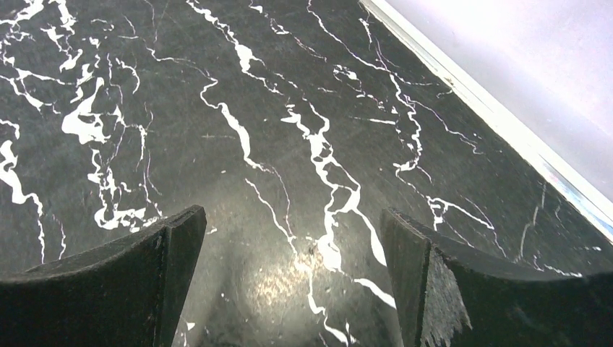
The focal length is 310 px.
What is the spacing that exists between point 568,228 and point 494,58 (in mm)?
130

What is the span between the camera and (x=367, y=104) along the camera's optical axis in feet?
0.733

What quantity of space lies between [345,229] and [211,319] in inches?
3.51

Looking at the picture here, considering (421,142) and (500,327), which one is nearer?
(500,327)

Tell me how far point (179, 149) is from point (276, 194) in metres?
0.074

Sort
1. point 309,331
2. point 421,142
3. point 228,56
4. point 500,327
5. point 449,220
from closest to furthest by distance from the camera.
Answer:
1. point 500,327
2. point 309,331
3. point 449,220
4. point 421,142
5. point 228,56

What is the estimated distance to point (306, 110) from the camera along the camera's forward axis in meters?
0.222

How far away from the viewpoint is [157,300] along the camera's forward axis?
10.2 cm

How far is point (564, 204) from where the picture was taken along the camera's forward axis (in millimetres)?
192

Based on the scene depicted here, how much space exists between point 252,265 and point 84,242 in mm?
103

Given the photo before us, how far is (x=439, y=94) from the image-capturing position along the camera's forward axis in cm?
22.7

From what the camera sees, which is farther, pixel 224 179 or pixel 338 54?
pixel 338 54

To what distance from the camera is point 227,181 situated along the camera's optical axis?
0.657 ft

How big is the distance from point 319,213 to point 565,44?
18.6cm

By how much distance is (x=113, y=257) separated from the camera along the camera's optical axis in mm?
84

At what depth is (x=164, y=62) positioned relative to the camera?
0.787 feet

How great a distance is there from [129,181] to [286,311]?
0.129m

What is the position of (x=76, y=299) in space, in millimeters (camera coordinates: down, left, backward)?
(26, 49, -66)

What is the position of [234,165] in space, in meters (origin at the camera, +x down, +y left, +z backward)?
(-0.007, 0.047, -0.204)

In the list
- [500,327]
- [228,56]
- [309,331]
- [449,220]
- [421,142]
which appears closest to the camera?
[500,327]

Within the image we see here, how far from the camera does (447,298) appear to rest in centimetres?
8.2

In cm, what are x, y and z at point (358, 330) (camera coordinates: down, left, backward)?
(8.2, -2.7, -16.5)
